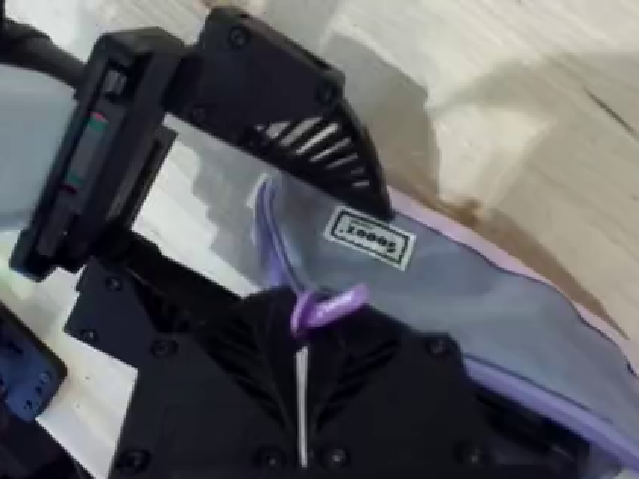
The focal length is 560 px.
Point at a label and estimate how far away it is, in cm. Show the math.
Pixel: (355, 229)
Opposite edges: (331, 220), (410, 253)
Size in pixels = sqrt((410 - 331)^2 + (253 - 220)^2) = 86 px
Real size: about 3.9 cm
Distance = focal length * real size / size in pixels = 560 * 3.9 / 86 = 25.4 cm
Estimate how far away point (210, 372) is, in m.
0.134
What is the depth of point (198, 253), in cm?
37.6
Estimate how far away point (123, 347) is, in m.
0.215
